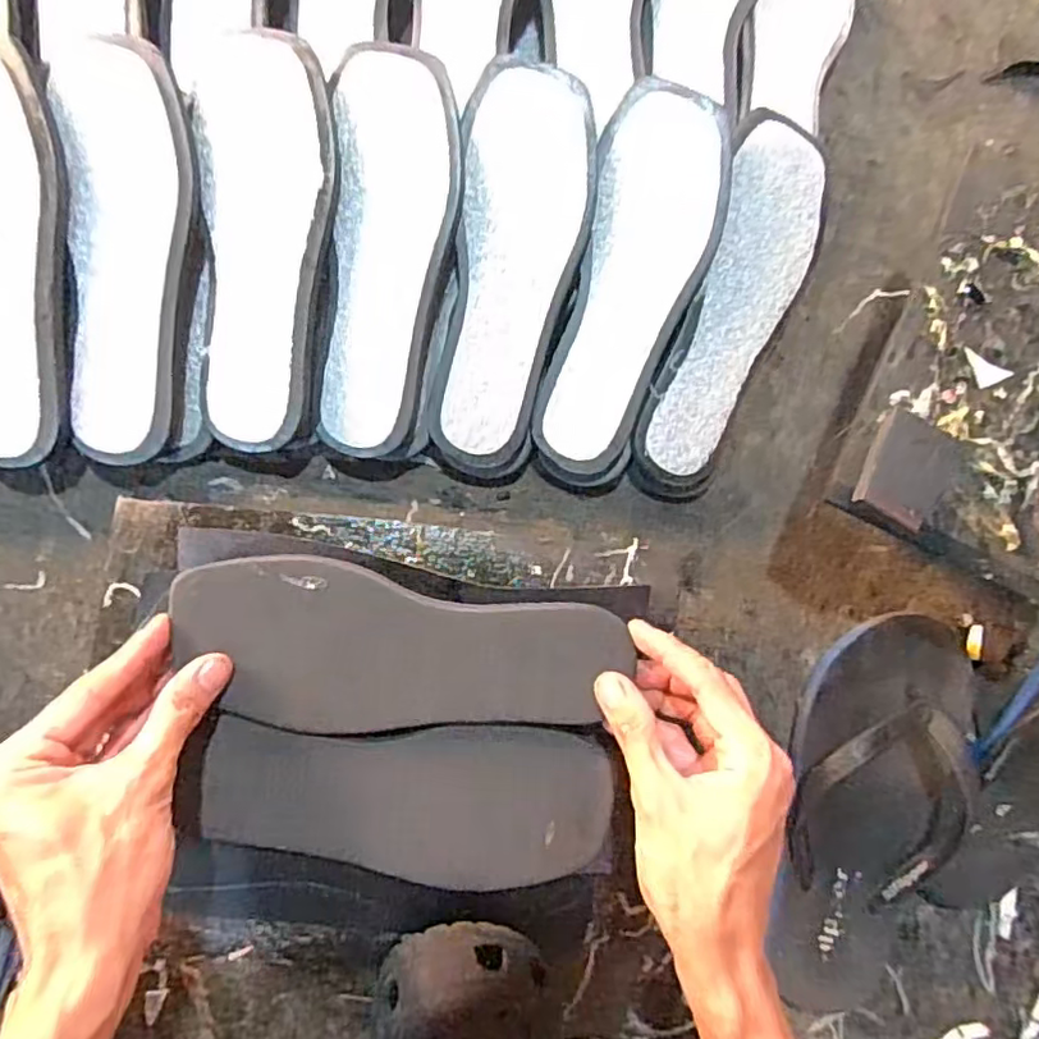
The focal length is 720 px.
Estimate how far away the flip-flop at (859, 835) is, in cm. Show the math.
Opposite edges: (897, 614), (849, 1010)
True size ≈ 26.7 cm
Size in pixels = √((897 - 849)² + (1010 - 614)²) = 399 px
Depth = focal length × true size / size in pixels = 720 × 26.7 / 399 = 48.2 cm
